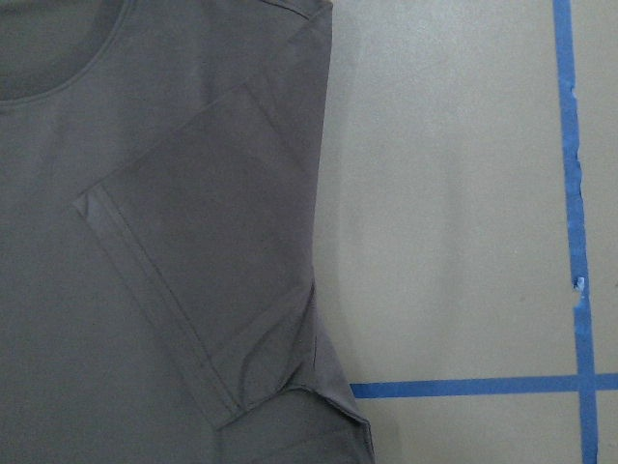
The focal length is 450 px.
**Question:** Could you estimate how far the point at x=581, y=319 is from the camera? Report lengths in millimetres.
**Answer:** 267

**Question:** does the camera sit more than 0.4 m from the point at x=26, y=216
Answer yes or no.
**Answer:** No.

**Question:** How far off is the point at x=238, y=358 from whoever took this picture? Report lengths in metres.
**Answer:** 0.283

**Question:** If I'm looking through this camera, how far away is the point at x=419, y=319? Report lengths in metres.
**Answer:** 0.277

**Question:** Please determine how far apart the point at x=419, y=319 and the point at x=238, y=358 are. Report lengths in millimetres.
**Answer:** 116

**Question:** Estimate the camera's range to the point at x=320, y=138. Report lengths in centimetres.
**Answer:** 28.4

